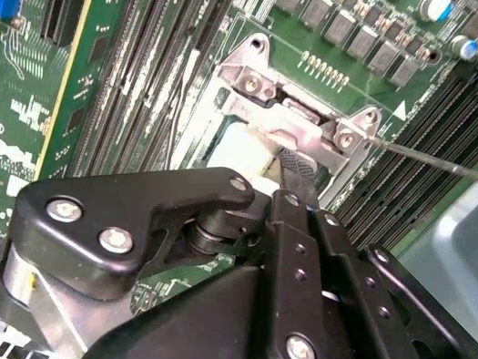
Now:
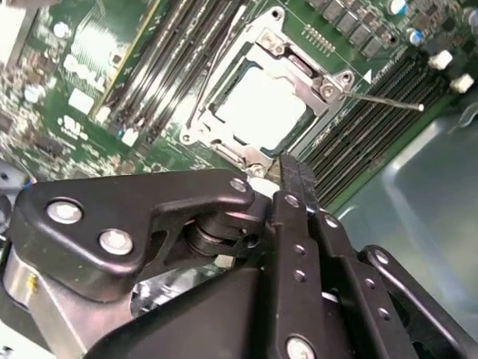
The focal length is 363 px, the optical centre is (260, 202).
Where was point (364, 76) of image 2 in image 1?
[395, 112]
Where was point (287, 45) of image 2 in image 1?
[278, 85]
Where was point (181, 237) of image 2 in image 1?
on the gripper
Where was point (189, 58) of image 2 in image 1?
[147, 120]
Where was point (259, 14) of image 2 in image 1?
[232, 47]
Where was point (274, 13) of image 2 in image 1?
[254, 43]
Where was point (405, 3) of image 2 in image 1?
[449, 1]
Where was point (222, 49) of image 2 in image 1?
[189, 103]
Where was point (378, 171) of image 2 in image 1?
[426, 228]
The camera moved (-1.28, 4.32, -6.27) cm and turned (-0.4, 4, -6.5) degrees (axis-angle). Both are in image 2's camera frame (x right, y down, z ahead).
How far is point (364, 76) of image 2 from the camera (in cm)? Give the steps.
Same point in image 1: (395, 112)
Lens distortion: small
Corrected for the turn = (395, 112) rotated by (0.4, -4, 6.5) degrees = (376, 126)
Shift in y = 126 - 76 = 50 px
Pixels from centre = 126 - 202 = -76 px
Depth = (focal length × move down - pixels from centre × move ahead) / shift = (363 × 4.32 - (-76) × (-6.27)) / 50 = (1568.16 - 476.52) / 50 = 1091.64 / 50 = 21.8 cm
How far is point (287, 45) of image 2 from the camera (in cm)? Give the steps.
Same point in image 1: (278, 85)
Lens distortion: small
Corrected for the turn = (278, 85) rotated by (0.4, -4, 6.5) degrees = (266, 84)
Shift in y = 84 - 45 = 39 px
Pixels from centre = 84 - 202 = -118 px
Depth = (focal length × move down - pixels from centre × move ahead) / shift = (363 × 4.32 - (-118) × (-6.27)) / 39 = (1568.16 - 739.86) / 39 = 828.3 / 39 = 21.2 cm
